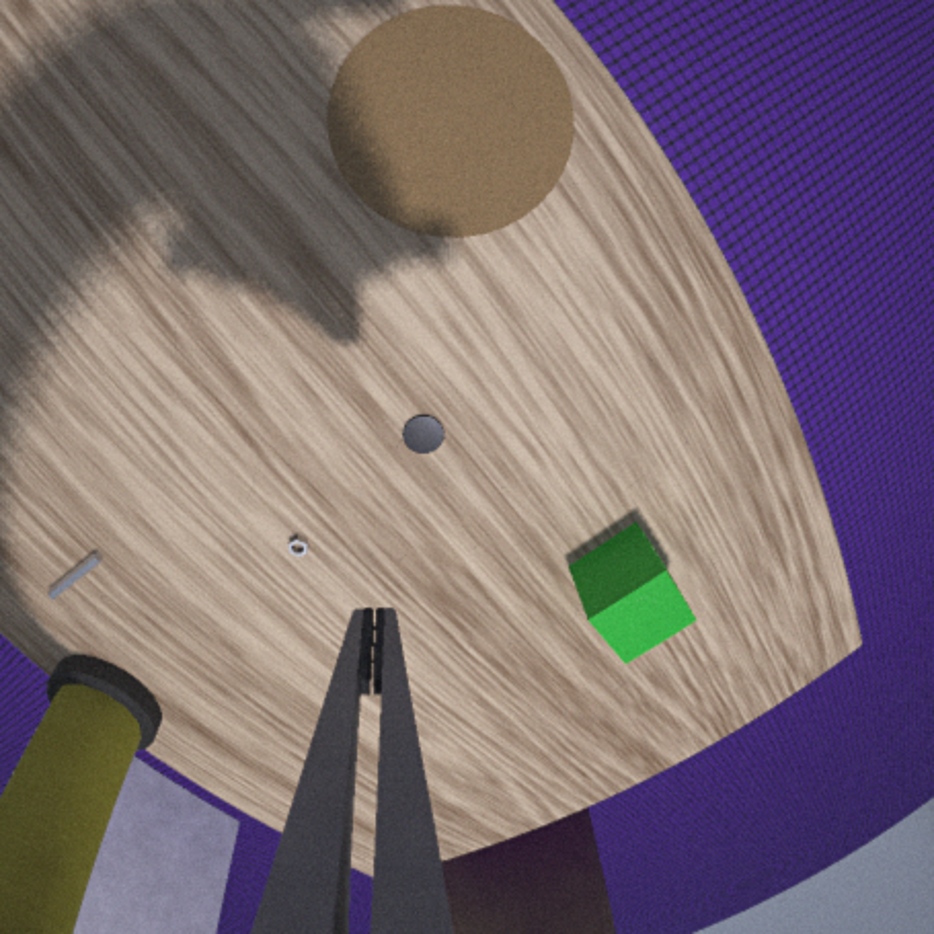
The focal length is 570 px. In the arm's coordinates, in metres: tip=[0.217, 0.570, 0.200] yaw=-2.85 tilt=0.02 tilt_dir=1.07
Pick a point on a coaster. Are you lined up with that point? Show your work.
Coaster: at (450, 122)
Spot straight below the gripper: (393, 412)
Gap right in the picture ≈ 0.027 m
Gap up in the picture ≈ 0.129 m
Picture right, in the arm's axes = (cos(yaw), sin(yaw)) = (cos(-2.85), sin(-2.85)) = (-0.958, -0.287)
Picture up, in the arm's axes = (-sin(yaw), cos(yaw)) = (0.287, -0.958)
Move = gap right · picture right + gap up · picture up = 0.027 · (-0.958, -0.287) + 0.129 · (0.287, -0.958) = (0.011, -0.131) m
Goal = tip + move = (0.217, 0.570) + (0.011, -0.131) = (0.228, 0.439) m
Distance to move = √(0.011² + (-0.131)²) = 0.131 m
Lined up (within 0.02 m)? 0.131 ≥ 0.02, so no
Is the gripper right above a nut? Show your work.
Nut: at (298, 540)
Spot straight below the gripper: (393, 412)
Gap right in the picture ≈ -0.050 m
Gap up in the picture ≈ -0.067 m
Picture right, in the arm's axes = (cos(yaw), sin(yaw)) = (cos(-2.85), sin(-2.85)) = (-0.958, -0.287)
Picture up, in the arm's axes = (-sin(yaw), cos(yaw)) = (0.287, -0.958)
Move = gap right · picture right + gap up · picture up = -0.050 · (-0.958, -0.287) + (-0.067) · (0.287, -0.958) = (0.029, 0.079) m
Goal = tip + move = (0.217, 0.570) + (0.029, 0.079) = (0.246, 0.649) m
Distance to move = √(0.029² + 0.079²) = 0.084 m
Lined up (within 0.02 m)? 0.084 ≥ 0.02, so no
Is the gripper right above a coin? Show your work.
Coin: at (423, 434)
Spot straight below the gripper: (393, 412)
Gap right in the picture ≈ 0.015 m
Gap up in the picture ≈ -0.011 m
Picture right, in the arm's axes = (cos(yaw), sin(yaw)) = (cos(-2.85), sin(-2.85)) = (-0.958, -0.287)
Picture up, in the arm's axes = (-sin(yaw), cos(yaw)) = (0.287, -0.958)
Move = gap right · picture right + gap up · picture up = 0.015 · (-0.958, -0.287) + (-0.011) · (0.287, -0.958) = (-0.018, 0.006) m
Goal = tip + move = (0.217, 0.570) + (-0.018, 0.006) = (0.199, 0.576) m
Distance to move = √((-0.018)² + 0.006²) = 0.019 m
Lined up (within 0.02 m)? 0.019 < 0.02, so yes
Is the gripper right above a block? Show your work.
Block: at (631, 594)
Spot straight below the gripper: (393, 412)
Gap right in the picture ≈ 0.113 m
Gap up in the picture ≈ -0.077 m
Picture right, in the arm's axes = (cos(yaw), sin(yaw)) = (cos(-2.85), sin(-2.85)) = (-0.958, -0.287)
Picture up, in the arm's axes = (-sin(yaw), cos(yaw)) = (0.287, -0.958)
Move = gap right · picture right + gap up · picture up = 0.113 · (-0.958, -0.287) + (-0.077) · (0.287, -0.958) = (-0.130, 0.041) m
Goal = tip + move = (0.217, 0.570) + (-0.130, 0.041) = (0.087, 0.611) m
Distance to move = √((-0.130)² + 0.041²) = 0.136 m
Lined up (within 0.02 m)? 0.136 ≥ 0.02, so no
